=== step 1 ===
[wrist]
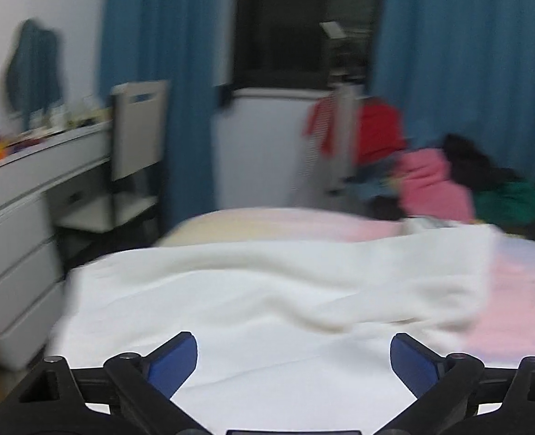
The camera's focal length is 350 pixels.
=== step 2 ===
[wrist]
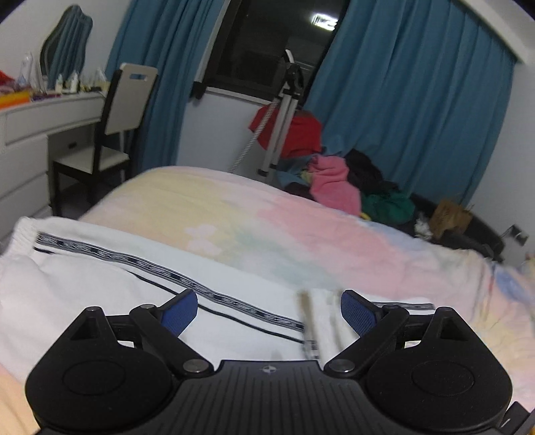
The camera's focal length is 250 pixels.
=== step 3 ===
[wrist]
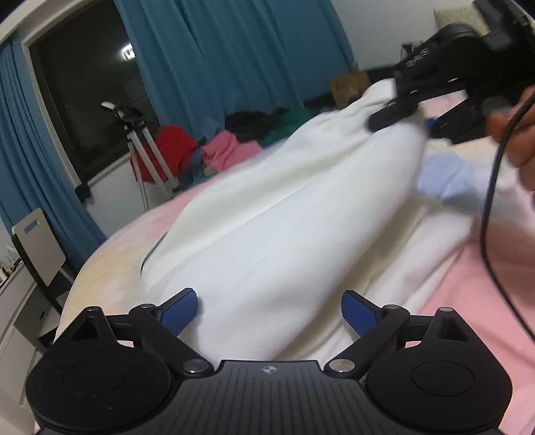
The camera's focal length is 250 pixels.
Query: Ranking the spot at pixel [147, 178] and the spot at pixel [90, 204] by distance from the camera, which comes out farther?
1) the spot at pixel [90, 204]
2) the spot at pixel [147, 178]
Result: 1) the spot at pixel [90, 204]
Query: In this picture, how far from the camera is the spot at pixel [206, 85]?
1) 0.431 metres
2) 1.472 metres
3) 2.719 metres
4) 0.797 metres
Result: 2) 1.472 metres
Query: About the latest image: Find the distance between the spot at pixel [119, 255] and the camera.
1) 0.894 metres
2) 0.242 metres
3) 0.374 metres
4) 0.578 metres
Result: 4) 0.578 metres
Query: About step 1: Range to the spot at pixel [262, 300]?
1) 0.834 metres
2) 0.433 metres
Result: 2) 0.433 metres
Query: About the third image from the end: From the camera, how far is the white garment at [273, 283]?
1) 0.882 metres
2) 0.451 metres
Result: 2) 0.451 metres
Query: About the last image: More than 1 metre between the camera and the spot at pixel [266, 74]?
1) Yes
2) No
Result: 1) Yes
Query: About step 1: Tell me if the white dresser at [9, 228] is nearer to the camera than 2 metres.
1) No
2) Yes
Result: 2) Yes
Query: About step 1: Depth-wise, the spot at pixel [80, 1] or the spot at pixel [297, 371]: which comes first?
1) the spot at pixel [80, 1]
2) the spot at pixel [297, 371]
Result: 2) the spot at pixel [297, 371]
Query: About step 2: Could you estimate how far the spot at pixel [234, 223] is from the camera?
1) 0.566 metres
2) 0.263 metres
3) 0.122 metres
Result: 1) 0.566 metres
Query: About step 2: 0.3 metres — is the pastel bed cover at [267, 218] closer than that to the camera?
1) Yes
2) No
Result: 2) No
